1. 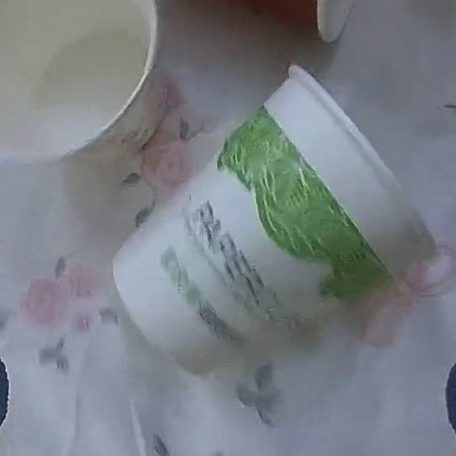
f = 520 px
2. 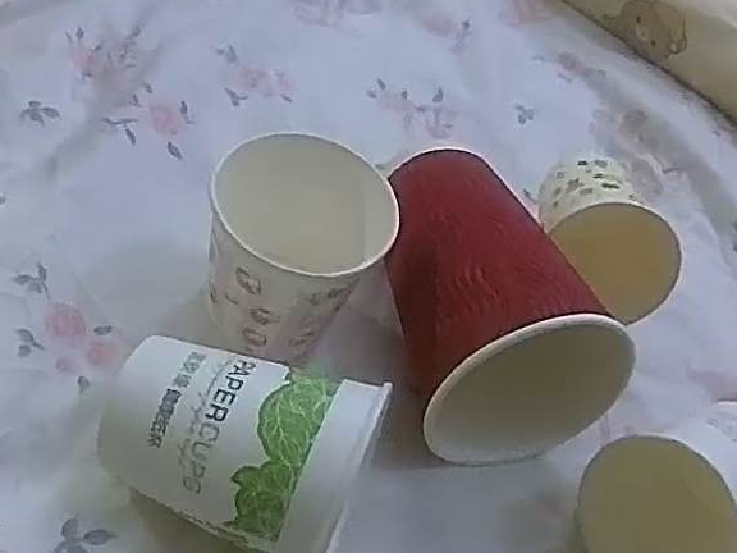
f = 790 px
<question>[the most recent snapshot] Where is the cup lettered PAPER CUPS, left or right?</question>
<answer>Left</answer>
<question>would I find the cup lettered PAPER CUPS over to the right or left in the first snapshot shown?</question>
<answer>Right</answer>
